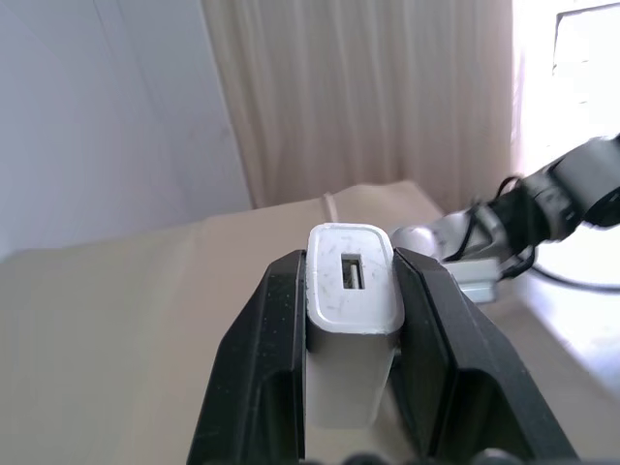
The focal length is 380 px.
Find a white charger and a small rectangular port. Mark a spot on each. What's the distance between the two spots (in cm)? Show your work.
White charger: at (356, 314), depth ≈ 8.2 cm
Small rectangular port: at (352, 262), depth ≈ 9.8 cm
Gap across the image ≈ 1.0 cm
Depth gap = 9.8 − 8.2 = 1.6 cm
Distance = √(gap across the image² + depth gap²) = √(1.0² + 1.6²) = 1.9 cm
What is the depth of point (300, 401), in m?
0.062
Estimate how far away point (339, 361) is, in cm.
8.4
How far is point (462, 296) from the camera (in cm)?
7.2
